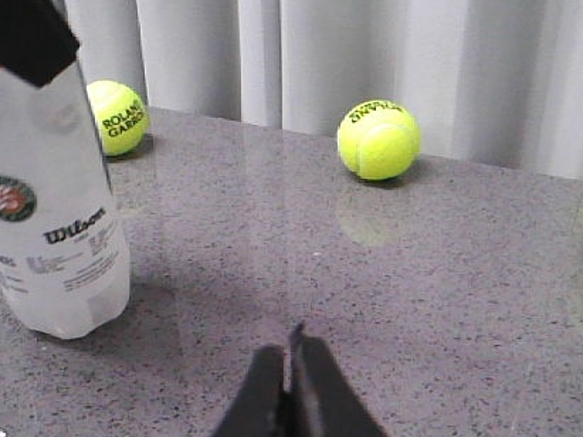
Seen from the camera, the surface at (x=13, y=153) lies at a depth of 324 mm.
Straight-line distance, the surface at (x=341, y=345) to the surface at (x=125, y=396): 125 mm.
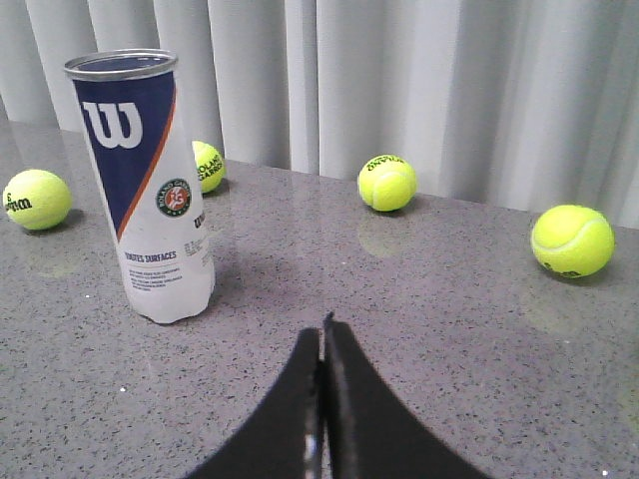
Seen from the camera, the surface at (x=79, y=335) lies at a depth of 404 mm.
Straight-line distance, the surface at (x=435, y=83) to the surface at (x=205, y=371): 414 mm.
